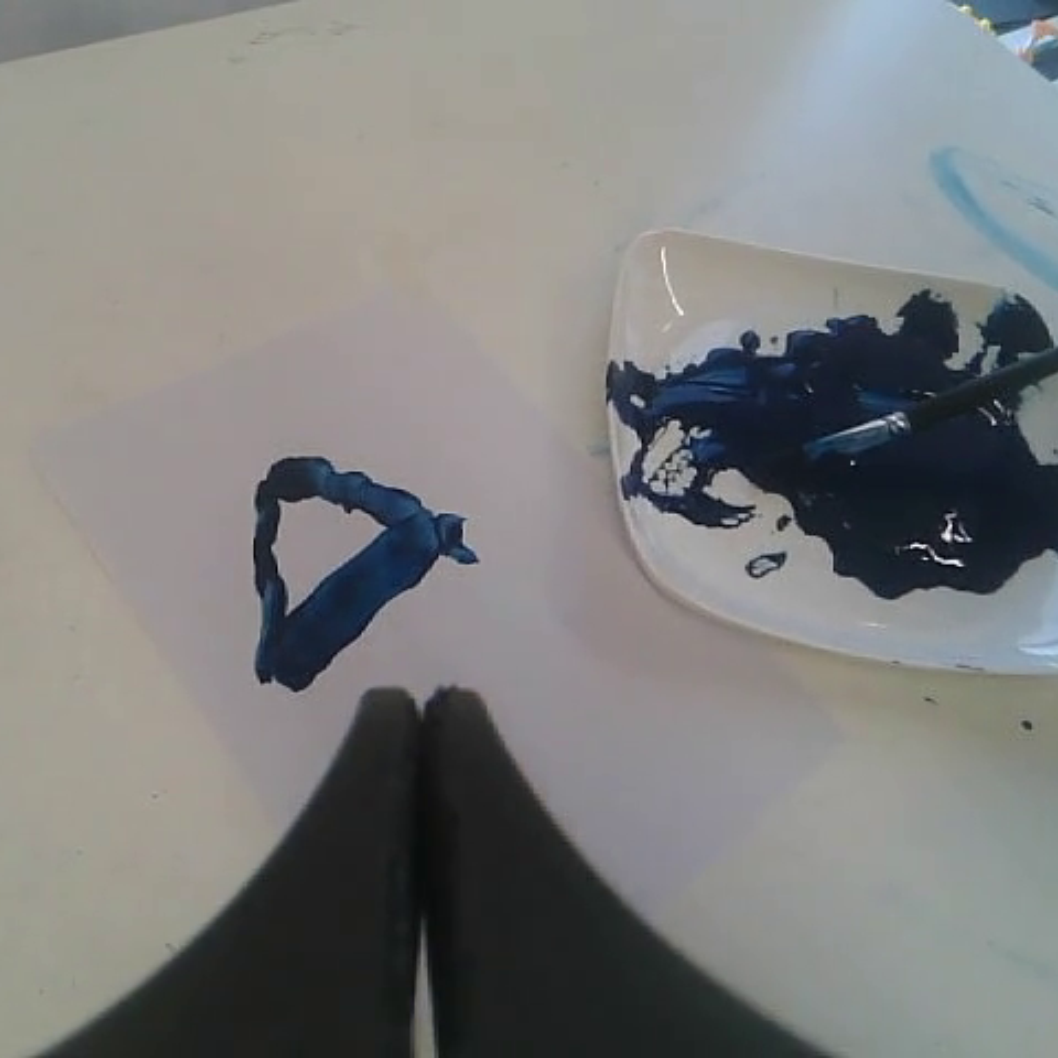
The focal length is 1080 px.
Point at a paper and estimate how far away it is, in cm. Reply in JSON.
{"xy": [653, 721], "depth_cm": 43.1}
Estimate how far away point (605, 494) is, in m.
0.49
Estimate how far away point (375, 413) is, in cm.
50.3
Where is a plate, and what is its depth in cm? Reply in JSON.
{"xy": [765, 560], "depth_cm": 48.0}
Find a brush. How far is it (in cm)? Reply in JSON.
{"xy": [873, 428], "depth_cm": 53.2}
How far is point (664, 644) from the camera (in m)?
0.45
